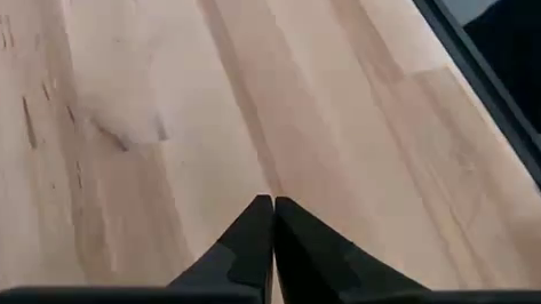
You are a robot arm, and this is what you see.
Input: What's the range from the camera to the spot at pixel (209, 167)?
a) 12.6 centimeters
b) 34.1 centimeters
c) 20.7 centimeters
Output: c) 20.7 centimeters
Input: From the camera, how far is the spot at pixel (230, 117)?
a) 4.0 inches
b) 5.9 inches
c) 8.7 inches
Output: c) 8.7 inches
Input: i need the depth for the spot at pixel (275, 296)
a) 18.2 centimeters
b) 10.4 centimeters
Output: a) 18.2 centimeters
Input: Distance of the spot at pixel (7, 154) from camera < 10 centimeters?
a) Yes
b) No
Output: b) No
